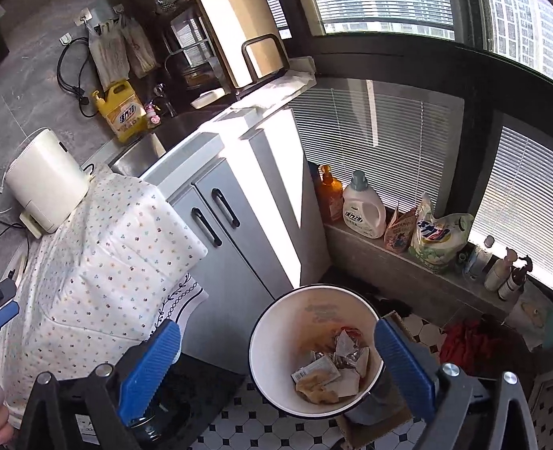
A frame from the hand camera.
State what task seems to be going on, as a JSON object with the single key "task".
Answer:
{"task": "putting trash into a bin or taking it out"}
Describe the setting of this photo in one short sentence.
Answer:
It is a narrow kitchen area with a sink, a counter and large windows with blinds.
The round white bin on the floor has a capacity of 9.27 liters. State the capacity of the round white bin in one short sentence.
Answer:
The round white bin has a capacity of 9.27 liters.
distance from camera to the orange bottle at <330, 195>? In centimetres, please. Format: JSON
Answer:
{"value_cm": 83.5}
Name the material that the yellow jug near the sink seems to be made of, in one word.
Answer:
Plastic
